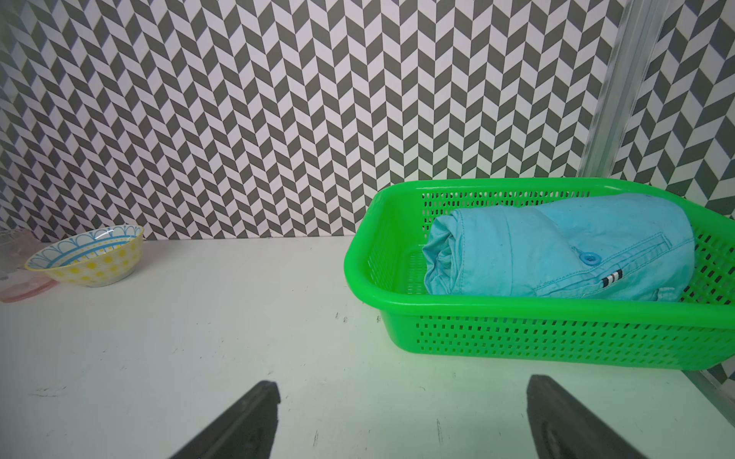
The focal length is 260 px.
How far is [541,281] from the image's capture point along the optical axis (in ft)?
0.72

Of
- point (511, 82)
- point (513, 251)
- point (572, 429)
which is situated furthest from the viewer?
point (511, 82)

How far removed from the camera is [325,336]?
0.938 ft

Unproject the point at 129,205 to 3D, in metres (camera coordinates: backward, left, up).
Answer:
(-0.486, 0.476, 0.055)

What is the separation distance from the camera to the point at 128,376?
0.848 ft

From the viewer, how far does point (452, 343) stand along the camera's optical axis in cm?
23.6

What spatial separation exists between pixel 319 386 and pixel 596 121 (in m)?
0.50

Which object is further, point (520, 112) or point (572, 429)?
point (520, 112)

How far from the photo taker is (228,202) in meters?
0.48

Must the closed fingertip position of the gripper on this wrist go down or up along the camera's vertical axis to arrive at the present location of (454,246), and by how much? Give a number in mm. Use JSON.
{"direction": "up", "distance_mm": 43}

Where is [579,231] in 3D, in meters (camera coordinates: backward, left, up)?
(-0.260, -0.201, 0.005)

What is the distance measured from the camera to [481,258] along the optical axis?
0.22m

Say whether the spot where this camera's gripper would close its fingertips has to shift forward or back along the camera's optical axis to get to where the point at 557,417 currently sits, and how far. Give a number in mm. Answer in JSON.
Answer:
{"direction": "back", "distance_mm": 21}

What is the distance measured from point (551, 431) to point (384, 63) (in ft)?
1.37

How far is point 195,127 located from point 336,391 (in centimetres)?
44.1

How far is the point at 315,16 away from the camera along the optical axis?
0.35 meters

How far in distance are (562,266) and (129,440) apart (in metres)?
0.38

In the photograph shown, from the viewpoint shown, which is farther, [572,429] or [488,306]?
[488,306]

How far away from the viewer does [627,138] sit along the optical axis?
1.243ft

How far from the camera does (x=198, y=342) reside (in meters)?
0.29

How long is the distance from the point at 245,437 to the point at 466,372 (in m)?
0.22

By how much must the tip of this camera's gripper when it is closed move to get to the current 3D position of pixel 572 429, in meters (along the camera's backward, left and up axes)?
(0.027, -0.045, 0.004)

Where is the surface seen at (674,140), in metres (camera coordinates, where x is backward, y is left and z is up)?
(-0.349, -0.400, 0.124)

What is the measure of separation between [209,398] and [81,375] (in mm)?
152

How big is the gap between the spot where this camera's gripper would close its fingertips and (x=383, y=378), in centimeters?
16.4

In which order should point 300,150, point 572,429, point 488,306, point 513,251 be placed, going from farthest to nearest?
point 300,150 → point 513,251 → point 488,306 → point 572,429

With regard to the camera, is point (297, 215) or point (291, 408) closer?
point (291, 408)
